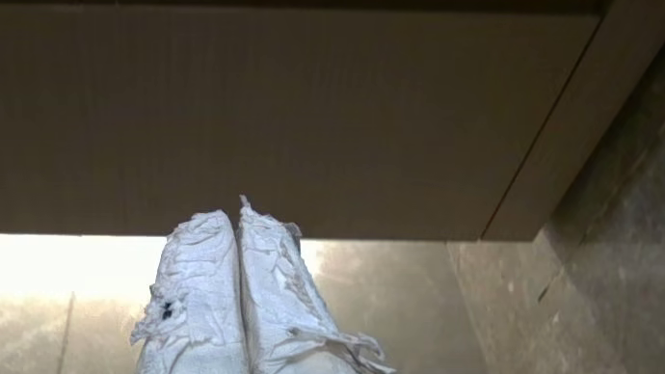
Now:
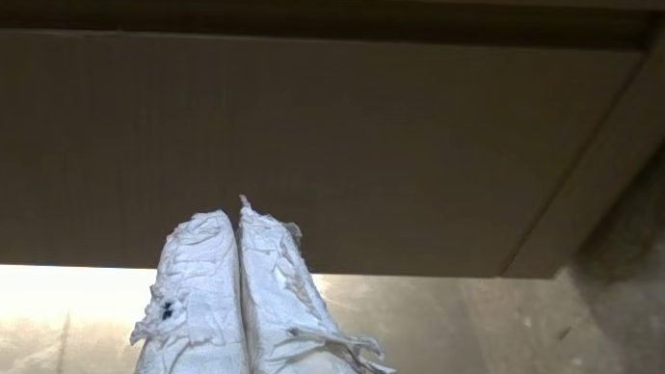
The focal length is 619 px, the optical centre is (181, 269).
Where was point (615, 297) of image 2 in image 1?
[587, 254]
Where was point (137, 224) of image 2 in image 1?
[136, 193]
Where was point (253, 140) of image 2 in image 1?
[244, 107]
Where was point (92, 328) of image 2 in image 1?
[95, 303]
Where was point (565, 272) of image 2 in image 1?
[542, 233]
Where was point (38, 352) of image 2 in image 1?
[45, 325]
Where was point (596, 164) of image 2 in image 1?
[563, 126]
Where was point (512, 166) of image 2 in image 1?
[485, 129]
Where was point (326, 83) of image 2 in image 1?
[308, 51]
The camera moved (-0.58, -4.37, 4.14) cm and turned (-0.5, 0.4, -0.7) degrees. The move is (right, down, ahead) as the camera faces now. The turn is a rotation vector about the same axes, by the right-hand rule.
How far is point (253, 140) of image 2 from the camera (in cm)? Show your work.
In image 1: (244, 107)
Lens distortion: small
Corrected for the turn = (244, 107) rotated by (0.5, -0.4, 0.7) degrees = (242, 102)
Shift in y = 102 − 140 = -38 px
Pixels from centre = 102 − 269 = -167 px
Depth = (focal length × move down − pixels from centre × move ahead) ÷ shift = (619 × (-4.37) − (-167) × 4.14) ÷ (-38) = (-2705.03 − (-691.38)) ÷ (-38) = -2013.65 ÷ (-38) = 53.0 cm
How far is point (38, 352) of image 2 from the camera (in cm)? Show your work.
In image 1: (45, 325)
Lens distortion: small
Corrected for the turn = (45, 325) rotated by (0.5, -0.4, 0.7) degrees = (40, 318)
Shift in y = 318 − 352 = -34 px
Pixels from centre = 318 − 269 = 49 px
Depth = (focal length × move down − pixels from centre × move ahead) ÷ shift = (619 × (-4.37) − 49 × 4.14) ÷ (-34) = (-2705.03 − 202.86) ÷ (-34) = -2907.89 ÷ (-34) = 85.5 cm
